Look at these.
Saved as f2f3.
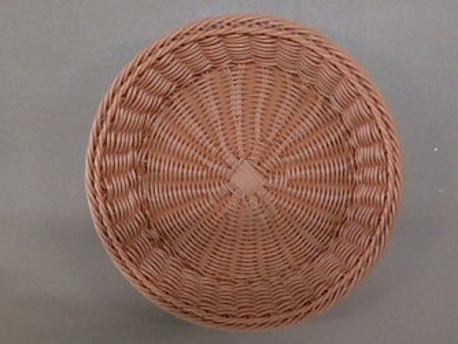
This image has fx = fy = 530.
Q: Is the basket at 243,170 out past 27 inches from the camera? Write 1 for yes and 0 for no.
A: 0
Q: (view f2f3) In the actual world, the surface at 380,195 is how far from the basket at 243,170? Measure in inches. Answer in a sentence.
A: The distance is about 5.4 inches.
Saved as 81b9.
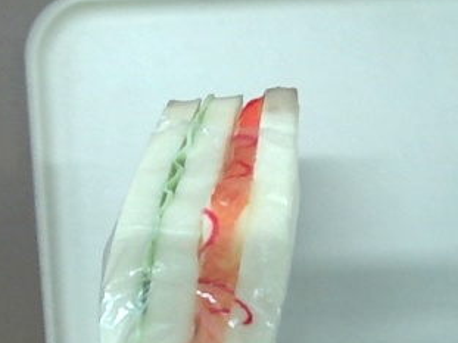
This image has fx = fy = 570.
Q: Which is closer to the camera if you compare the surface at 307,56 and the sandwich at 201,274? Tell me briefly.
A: Going with the sandwich at 201,274.
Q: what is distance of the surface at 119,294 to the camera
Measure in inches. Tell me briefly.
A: Approximately 5.2 inches.
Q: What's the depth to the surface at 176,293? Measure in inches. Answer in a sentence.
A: Its depth is about 5.2 inches.
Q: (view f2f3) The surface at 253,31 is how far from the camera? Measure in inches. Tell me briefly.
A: Depth: 19.2 inches.
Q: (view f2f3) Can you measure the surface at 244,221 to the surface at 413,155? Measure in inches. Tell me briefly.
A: roughly 7.3 inches
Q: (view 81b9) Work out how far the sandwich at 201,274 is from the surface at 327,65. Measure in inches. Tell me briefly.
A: Just about 7.9 inches.
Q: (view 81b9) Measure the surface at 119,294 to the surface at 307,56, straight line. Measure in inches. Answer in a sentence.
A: That's roughly 8.2 inches.
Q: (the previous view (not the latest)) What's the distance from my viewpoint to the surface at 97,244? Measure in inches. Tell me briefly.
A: Roughly 22.3 inches from the viewpoint.
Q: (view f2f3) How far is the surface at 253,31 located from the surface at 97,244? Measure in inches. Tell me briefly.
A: Looks like 10.6 inches.
